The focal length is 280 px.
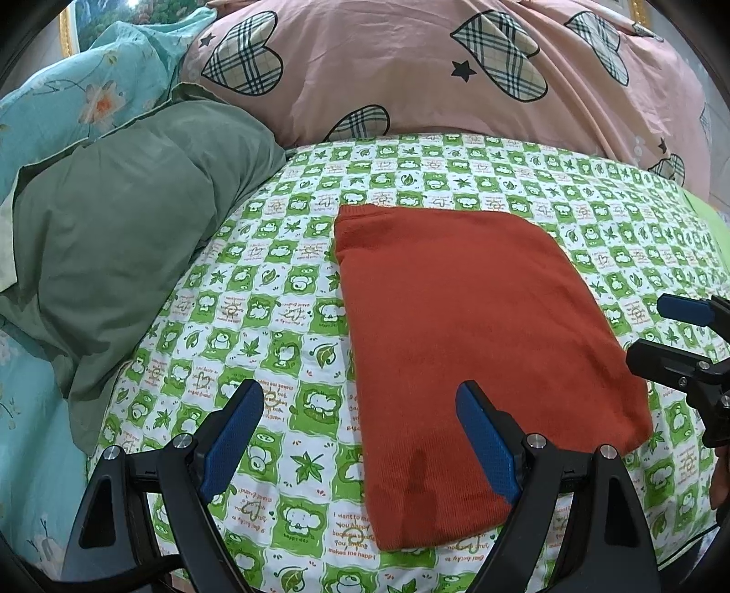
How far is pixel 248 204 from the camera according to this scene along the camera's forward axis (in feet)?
1.375

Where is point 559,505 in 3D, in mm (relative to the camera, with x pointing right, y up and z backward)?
(146, -145, -126)

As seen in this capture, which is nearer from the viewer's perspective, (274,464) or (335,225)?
(274,464)

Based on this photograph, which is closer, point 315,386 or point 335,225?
point 315,386

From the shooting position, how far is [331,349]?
9.73 inches

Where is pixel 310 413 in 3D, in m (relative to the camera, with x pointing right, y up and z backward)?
(-0.039, -0.085, -0.212)

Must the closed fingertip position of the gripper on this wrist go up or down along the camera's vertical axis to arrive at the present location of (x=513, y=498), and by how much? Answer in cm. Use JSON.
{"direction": "down", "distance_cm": 1.9}

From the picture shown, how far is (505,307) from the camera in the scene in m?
0.205

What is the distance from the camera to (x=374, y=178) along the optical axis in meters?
0.396

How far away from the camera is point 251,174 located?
1.425 ft

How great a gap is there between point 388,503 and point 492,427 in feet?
0.342

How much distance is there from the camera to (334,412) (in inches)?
8.26

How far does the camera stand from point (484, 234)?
267 millimetres

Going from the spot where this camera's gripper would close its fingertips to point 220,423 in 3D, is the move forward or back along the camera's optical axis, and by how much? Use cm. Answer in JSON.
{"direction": "back", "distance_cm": 5.1}

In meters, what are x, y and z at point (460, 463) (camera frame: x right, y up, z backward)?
(0.062, -0.096, -0.145)

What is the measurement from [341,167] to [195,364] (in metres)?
0.370

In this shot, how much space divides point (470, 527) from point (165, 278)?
416mm

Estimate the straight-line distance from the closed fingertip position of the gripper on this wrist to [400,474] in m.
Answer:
0.074

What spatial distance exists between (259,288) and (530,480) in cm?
30.9

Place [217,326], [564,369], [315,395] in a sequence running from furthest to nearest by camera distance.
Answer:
[217,326] → [315,395] → [564,369]

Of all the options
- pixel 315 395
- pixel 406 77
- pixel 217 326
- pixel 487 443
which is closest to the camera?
pixel 487 443

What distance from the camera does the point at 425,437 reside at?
157mm

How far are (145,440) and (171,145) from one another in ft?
1.311

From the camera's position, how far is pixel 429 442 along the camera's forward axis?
0.509 ft

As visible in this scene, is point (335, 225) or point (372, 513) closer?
point (372, 513)

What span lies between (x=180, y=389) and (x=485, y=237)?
0.349 meters

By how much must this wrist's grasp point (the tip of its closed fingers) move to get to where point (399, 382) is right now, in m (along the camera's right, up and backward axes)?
(0.027, -0.016, -0.050)
